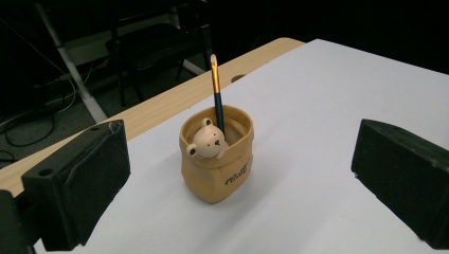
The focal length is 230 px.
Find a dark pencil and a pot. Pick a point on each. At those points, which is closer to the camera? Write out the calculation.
Dark pencil: at (216, 95), depth ~ 24.5 cm
Pot: at (215, 162), depth ~ 21.2 cm
Comparison: 21.2 < 24.5
Answer: pot
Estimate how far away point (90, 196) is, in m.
0.067
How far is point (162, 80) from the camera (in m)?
1.686
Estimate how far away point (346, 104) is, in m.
0.377
